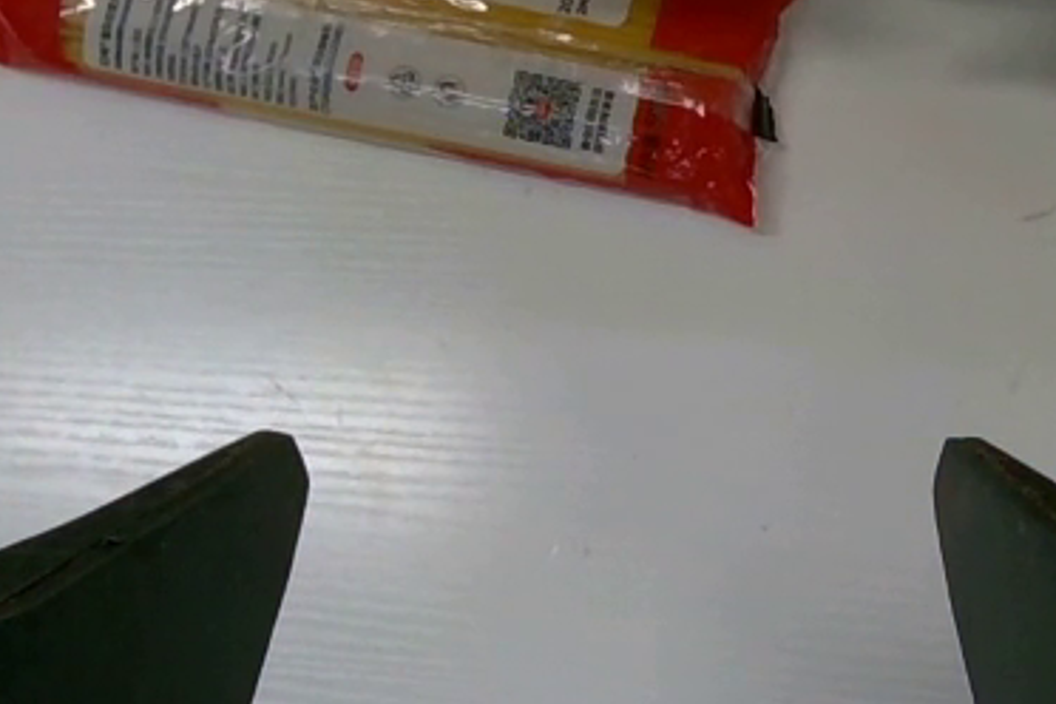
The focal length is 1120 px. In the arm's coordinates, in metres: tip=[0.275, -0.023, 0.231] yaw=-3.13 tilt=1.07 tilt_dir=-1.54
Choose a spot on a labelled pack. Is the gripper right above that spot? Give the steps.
Labelled pack: pixel (364, 21)
Spot straight below the gripper: (668, 508)
Error right in the image ~ -0.100 m
Error up in the image ~ 0.157 m
Image right, in the arm's axes = (cos(yaw), sin(yaw)) = (cos(-3.13), sin(-3.13)) = (-1.000, -0.012)
Image up, in the arm's axes = (-sin(yaw), cos(yaw)) = (0.012, -1.000)
Move = error right * image right + error up * image up = -0.100 * (-1.000, -0.012) + 0.157 * (0.012, -1.000) = (0.102, -0.156) m
New position = tip + move = (0.275, -0.023) + (0.102, -0.156) = (0.377, -0.179) m
Length of the move = sqrt(0.102**2 + (-0.156)**2) = 0.186 m
Lined up (within 0.02 m)? 0.186 >= 0.02, so no
